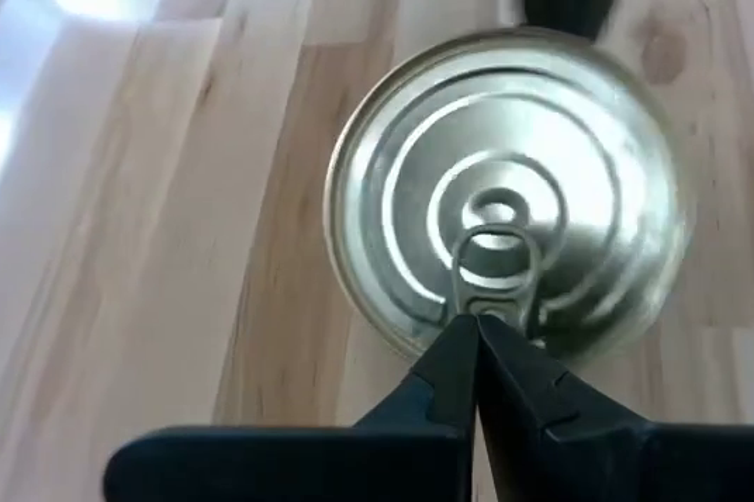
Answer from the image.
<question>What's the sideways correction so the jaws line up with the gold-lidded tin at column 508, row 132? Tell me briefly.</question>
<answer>Best guess: 0.7 cm right.</answer>
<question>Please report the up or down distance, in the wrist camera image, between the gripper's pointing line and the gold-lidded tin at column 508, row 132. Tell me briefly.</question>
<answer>Target offset 4.6 cm up.</answer>
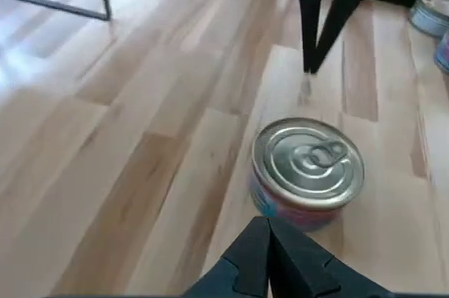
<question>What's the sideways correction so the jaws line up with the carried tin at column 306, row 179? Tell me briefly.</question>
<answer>Best guess: 3.6 cm right.</answer>
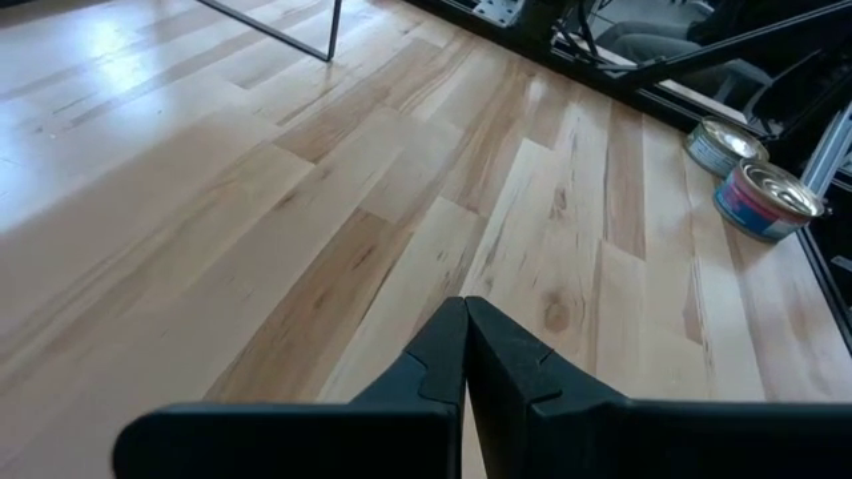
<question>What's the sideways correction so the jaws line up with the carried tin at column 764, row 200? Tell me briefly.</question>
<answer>Best guess: 31.5 cm right.</answer>
